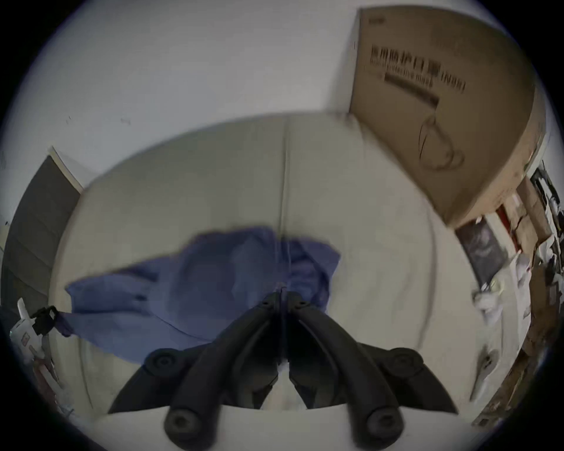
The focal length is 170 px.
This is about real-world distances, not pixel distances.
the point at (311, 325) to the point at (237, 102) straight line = 0.674 m.
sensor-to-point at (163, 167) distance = 0.360 m.
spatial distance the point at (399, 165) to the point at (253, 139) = 0.374 m.
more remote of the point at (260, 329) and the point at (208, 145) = The point at (208, 145).
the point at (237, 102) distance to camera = 0.489 m.
